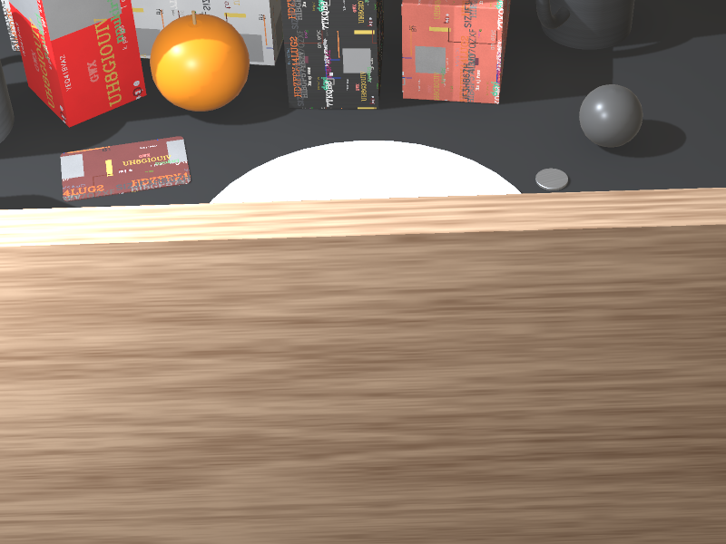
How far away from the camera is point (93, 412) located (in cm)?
54.1

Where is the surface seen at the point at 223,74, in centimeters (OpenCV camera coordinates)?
(-9.7, -13.7, 96.1)

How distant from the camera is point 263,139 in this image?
0.973 meters

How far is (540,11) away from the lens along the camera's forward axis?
0.997 meters

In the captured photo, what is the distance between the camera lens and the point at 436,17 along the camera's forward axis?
95.3 cm

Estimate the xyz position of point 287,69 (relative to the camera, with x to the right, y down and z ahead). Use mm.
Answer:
(-53, -143, 975)

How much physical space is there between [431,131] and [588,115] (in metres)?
0.112

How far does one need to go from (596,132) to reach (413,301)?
0.465m

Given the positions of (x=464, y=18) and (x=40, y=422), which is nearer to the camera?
(x=40, y=422)

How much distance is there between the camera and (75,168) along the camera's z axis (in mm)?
953

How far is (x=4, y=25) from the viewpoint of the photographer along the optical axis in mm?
1092

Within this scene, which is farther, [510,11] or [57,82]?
[510,11]

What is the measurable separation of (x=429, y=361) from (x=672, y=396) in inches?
3.84

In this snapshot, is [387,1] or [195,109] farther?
[387,1]

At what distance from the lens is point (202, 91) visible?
96.2cm

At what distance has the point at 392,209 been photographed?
490 millimetres

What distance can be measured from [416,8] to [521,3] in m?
0.172
